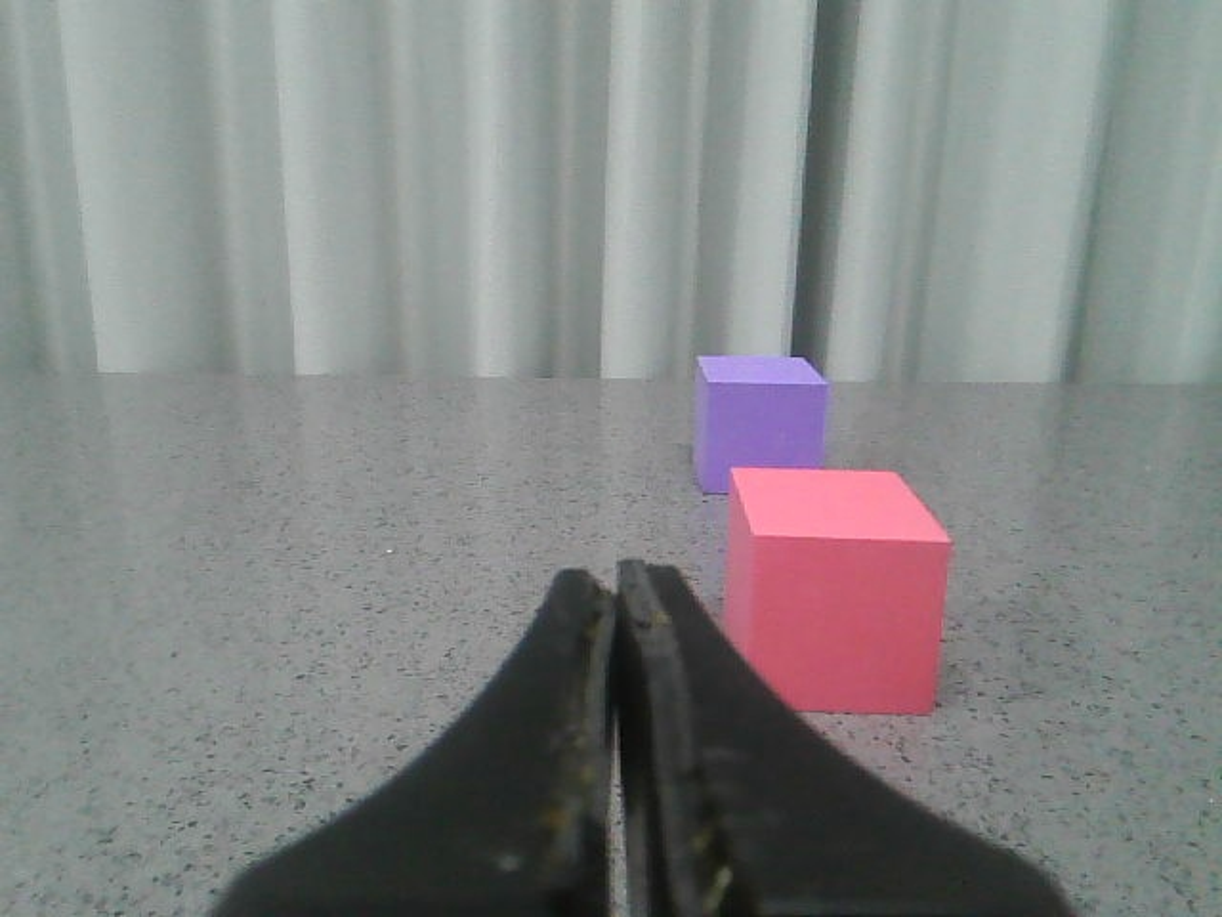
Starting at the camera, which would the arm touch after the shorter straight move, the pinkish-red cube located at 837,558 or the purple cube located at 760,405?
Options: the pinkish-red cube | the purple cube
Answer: the pinkish-red cube
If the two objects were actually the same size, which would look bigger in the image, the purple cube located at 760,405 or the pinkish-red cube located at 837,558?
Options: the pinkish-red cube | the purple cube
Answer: the pinkish-red cube
